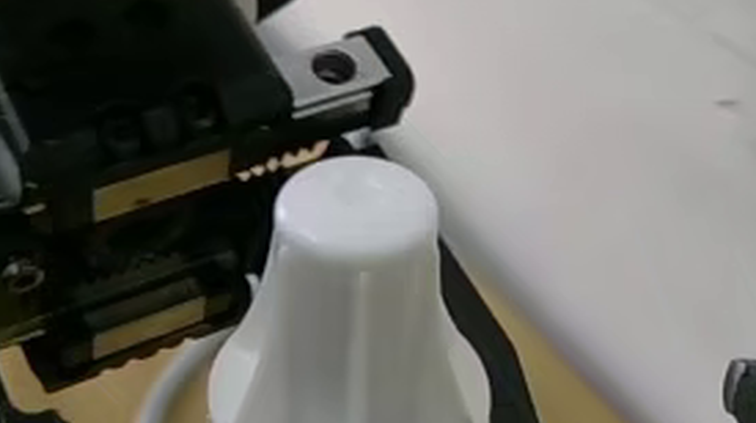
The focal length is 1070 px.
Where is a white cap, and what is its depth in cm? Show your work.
Pixel: (347, 388)
Endpoints: (210, 387), (487, 387)
Span in pixels = 487 - 210 = 277 px
Real span: about 2.6 cm
Distance from the camera = focal length * real span / span in pixels = 1070 * 2.6 / 277 = 10.0 cm
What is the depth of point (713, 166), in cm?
27.9
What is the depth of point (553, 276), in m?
0.368
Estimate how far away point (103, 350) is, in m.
0.159
